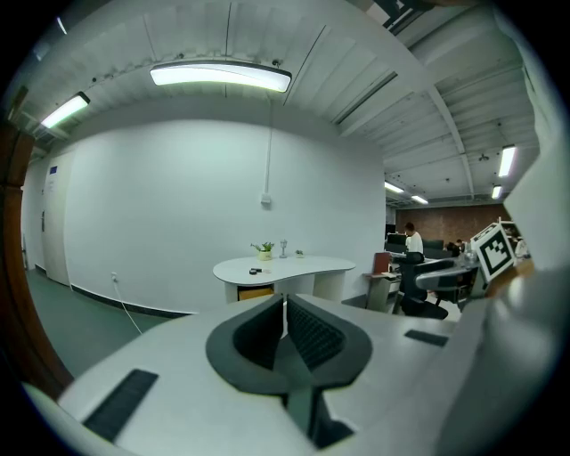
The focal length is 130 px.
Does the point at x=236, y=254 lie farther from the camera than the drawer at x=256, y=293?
yes
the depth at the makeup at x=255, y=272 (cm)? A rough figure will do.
Depth: 84 cm.
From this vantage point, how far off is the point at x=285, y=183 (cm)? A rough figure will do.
It's roughly 141 cm from the lens.
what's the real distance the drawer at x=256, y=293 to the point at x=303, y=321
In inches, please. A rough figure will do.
Best guess: 34 in.
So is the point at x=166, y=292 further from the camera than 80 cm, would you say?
yes
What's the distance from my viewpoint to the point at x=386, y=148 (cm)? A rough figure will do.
Close to 200 cm.
